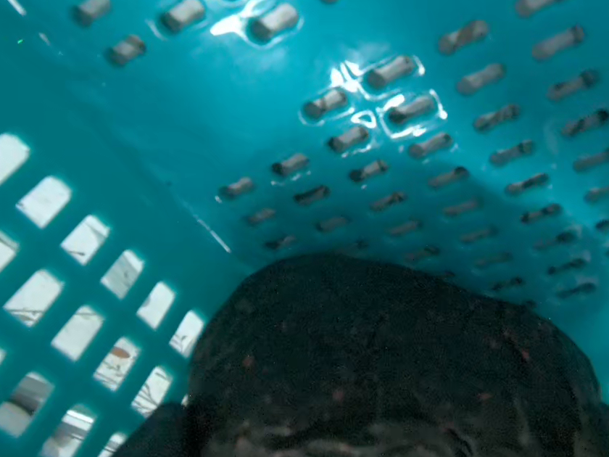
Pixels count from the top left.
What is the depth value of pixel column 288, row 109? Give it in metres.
0.105 metres
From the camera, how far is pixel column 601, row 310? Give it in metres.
0.124 metres
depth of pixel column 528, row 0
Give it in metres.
0.079 metres
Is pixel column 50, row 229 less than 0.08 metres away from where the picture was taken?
No
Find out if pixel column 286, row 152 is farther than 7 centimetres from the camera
Yes
